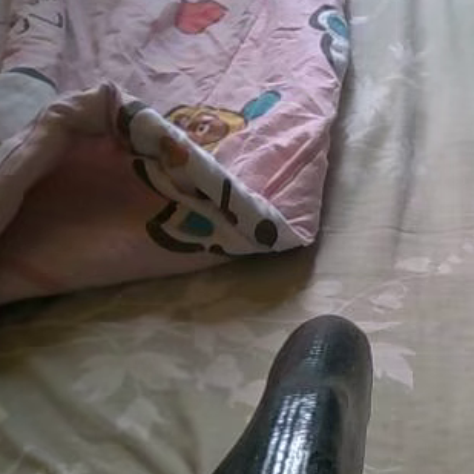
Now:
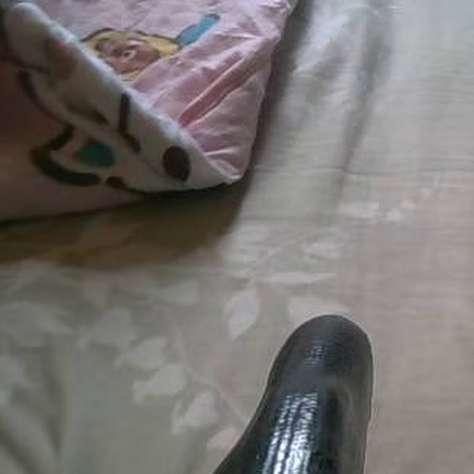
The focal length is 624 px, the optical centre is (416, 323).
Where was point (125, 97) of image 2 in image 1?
[227, 181]
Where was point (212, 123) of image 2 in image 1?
[290, 195]
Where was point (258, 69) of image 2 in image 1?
[323, 145]
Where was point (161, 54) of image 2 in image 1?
[231, 128]
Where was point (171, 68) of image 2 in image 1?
[243, 142]
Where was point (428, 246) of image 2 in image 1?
out of view
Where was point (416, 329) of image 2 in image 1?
[471, 367]
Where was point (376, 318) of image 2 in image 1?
[437, 359]
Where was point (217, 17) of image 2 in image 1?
[278, 94]
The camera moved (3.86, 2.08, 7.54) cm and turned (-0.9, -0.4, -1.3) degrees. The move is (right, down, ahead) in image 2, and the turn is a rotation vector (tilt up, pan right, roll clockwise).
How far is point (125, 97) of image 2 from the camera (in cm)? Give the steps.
Match in image 1: (227, 181)
Lens distortion: small
With the camera's turn undone = (227, 181) rotated by (0.9, 0.4, 1.3) degrees = (234, 167)
Shift in x = 234 - 125 = 109 px
Pixels from centre = 234 - 416 = -182 px
Depth = (focal length * move right - pixels from centre * move ahead) / shift = (624 * 3.86 - (-182) * 7.54) / 109 = (2408.64 - (-1372.28)) / 109 = 3780.92 / 109 = 34.7 cm
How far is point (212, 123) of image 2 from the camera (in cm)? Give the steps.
Match in image 1: (290, 195)
Lens distortion: small
With the camera's turn undone = (290, 195) rotated by (0.9, 0.4, 1.3) degrees = (297, 182)
Shift in x = 297 - 212 = 85 px
Pixels from centre = 297 - 416 = -119 px
Depth = (focal length * move right - pixels from centre * move ahead) / shift = (624 * 3.86 - (-119) * 7.54) / 85 = (2408.64 - (-897.26)) / 85 = 3305.9 / 85 = 38.9 cm
